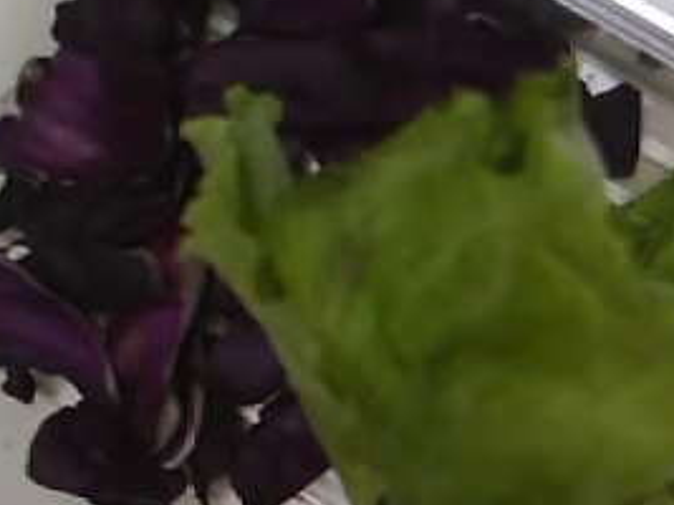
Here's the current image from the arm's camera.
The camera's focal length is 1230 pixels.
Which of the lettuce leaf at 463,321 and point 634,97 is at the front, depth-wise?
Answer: lettuce leaf at 463,321
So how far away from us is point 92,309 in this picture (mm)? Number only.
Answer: 251
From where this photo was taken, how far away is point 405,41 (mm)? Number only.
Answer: 221
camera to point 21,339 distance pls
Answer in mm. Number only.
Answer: 254
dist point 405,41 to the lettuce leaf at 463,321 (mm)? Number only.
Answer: 135
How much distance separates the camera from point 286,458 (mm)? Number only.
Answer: 252
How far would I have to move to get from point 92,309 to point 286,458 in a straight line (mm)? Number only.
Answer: 49
